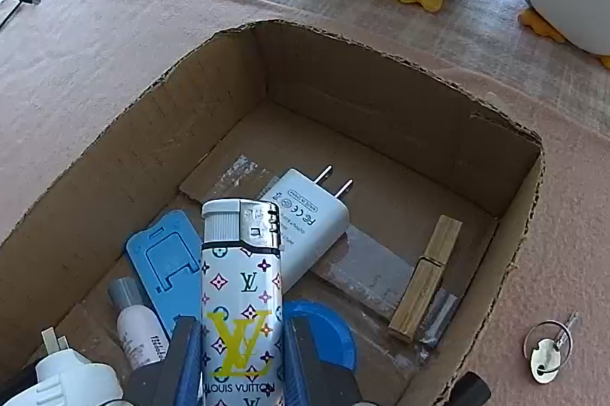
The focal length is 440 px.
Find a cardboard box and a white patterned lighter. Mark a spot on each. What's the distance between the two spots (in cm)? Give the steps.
Cardboard box: pixel (268, 97), depth ≈ 25.8 cm
White patterned lighter: pixel (240, 279), depth ≈ 11.7 cm
Gap in the image plane ≈ 9.1 cm
Depth gap = 25.8 - 11.7 = 14.1 cm
Straight-line distance = √(gap in the image plane² + depth gap²) = √(9.1² + 14.1²) = 16.8 cm
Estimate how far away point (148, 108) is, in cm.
20.3
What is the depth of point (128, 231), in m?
0.23
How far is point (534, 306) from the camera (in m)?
0.17
